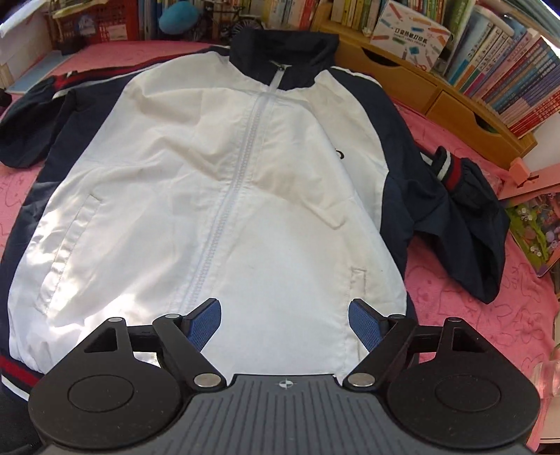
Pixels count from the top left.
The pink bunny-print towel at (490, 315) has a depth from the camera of 30.3 cm.
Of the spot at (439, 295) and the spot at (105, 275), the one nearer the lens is the spot at (105, 275).
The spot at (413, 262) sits 30.6 cm from the camera.
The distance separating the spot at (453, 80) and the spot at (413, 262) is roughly 37.2 cm.
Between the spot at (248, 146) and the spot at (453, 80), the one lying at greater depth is the spot at (453, 80).
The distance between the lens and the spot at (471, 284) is 29.2 cm.
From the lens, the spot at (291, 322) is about 22.8 cm away.
